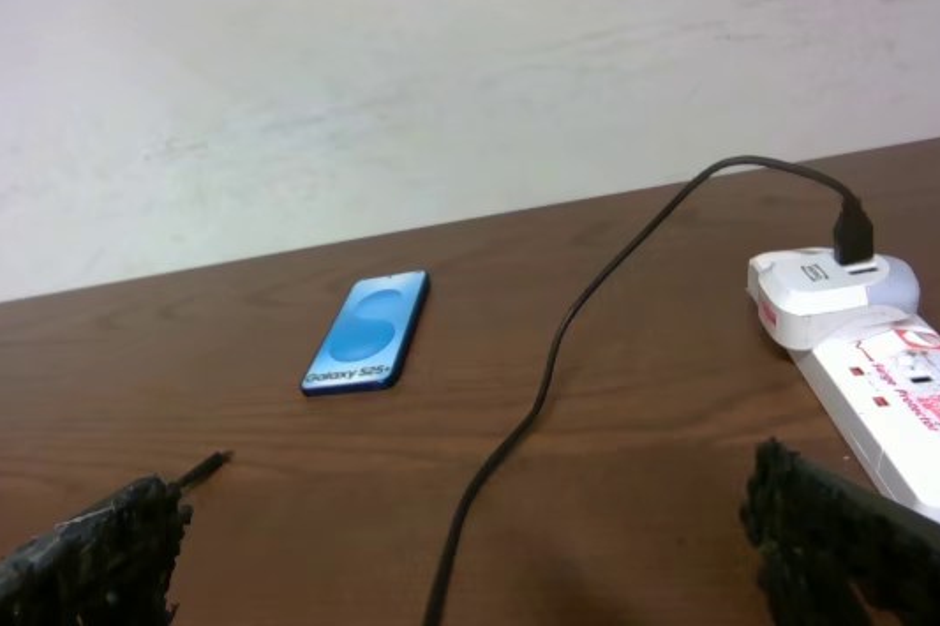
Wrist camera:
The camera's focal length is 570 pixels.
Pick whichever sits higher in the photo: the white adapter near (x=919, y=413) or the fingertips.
the white adapter near (x=919, y=413)
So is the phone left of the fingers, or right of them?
left
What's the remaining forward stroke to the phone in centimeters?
29.4 cm
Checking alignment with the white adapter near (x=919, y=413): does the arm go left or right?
right
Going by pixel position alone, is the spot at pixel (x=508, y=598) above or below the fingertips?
below
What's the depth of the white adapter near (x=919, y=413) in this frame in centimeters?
24.4 cm
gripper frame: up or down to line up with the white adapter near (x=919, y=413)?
down
